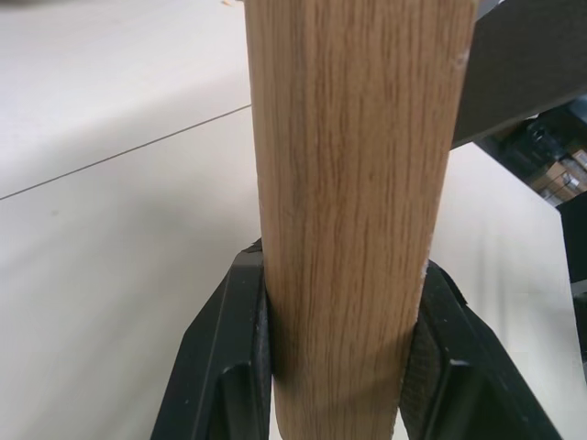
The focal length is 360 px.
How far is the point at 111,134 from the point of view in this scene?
24.2 centimetres

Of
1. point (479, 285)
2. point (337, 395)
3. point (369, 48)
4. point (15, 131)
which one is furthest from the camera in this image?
point (479, 285)

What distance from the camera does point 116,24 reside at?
32.8 centimetres

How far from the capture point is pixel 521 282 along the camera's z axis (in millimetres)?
379

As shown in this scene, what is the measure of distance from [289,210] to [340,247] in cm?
1.1

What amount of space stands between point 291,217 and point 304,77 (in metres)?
0.022

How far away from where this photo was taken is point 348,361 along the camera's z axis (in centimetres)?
6.9

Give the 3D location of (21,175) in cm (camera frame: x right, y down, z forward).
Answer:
(-14.7, -2.5, 19.3)

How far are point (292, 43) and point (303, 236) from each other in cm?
3.0

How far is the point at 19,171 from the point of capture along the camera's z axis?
0.194 metres

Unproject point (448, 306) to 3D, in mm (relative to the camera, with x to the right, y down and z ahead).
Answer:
(29, 16, 67)

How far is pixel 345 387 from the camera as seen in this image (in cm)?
7.3

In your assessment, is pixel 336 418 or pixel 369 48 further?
pixel 336 418

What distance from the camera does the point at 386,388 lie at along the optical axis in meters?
0.074

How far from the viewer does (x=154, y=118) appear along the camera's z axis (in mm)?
273

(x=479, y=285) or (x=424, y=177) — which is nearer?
(x=424, y=177)

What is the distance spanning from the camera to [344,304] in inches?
2.50

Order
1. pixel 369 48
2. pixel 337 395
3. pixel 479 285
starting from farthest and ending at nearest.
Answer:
1. pixel 479 285
2. pixel 337 395
3. pixel 369 48

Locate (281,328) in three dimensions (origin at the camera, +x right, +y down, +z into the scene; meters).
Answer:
(-0.002, 0.021, 0.070)

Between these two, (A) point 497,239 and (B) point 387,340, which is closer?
(B) point 387,340

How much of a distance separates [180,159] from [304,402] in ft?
0.709

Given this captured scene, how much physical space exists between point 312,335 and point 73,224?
174mm
